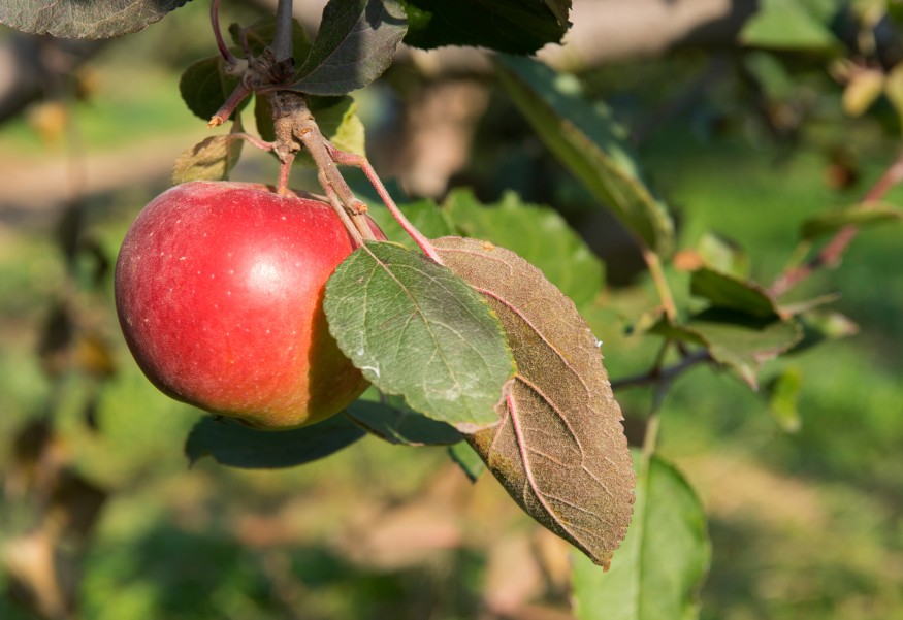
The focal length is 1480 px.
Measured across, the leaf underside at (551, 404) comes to 38 millimeters.
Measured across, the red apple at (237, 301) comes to 71 millimeters.
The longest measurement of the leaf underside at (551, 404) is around 88 millimeters.
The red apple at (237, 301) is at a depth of 380 millimeters.
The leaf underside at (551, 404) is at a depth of 382 millimeters.
